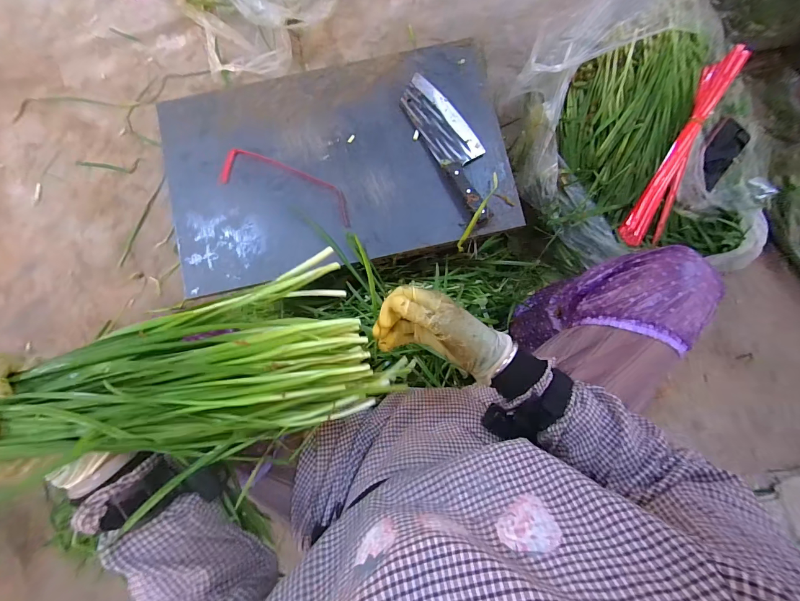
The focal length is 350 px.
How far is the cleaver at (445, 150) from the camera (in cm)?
61.3
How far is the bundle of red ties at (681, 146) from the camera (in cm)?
68.2
